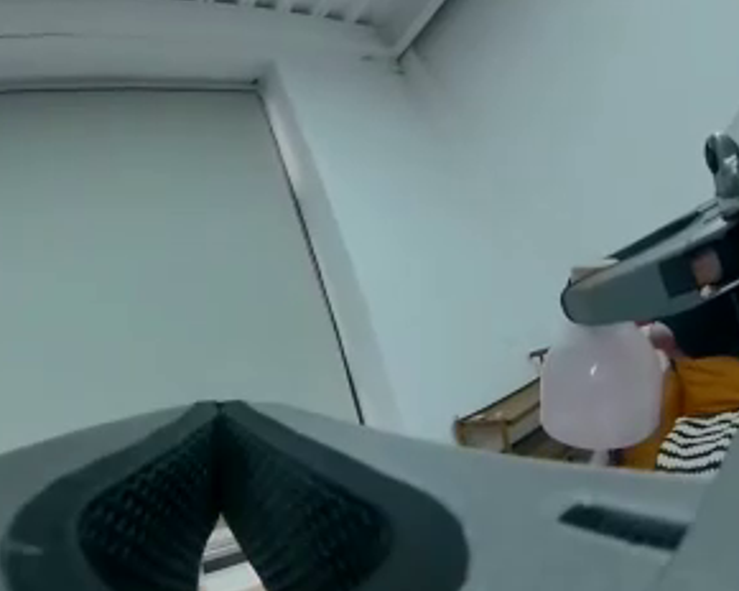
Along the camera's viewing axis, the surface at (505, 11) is 197.3 cm out.
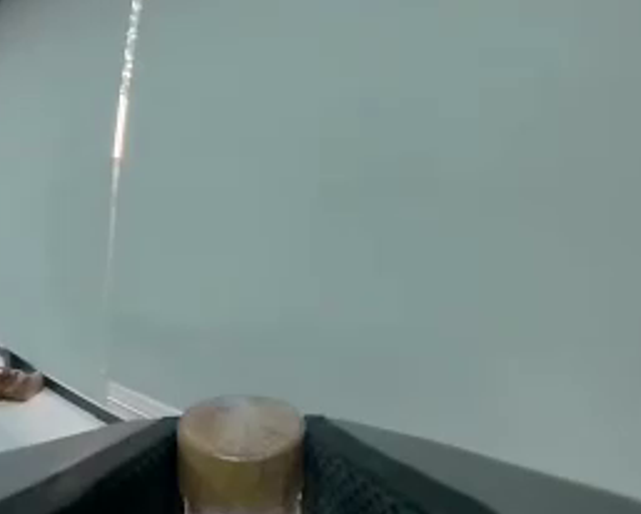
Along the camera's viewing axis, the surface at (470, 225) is 65.3 cm out.
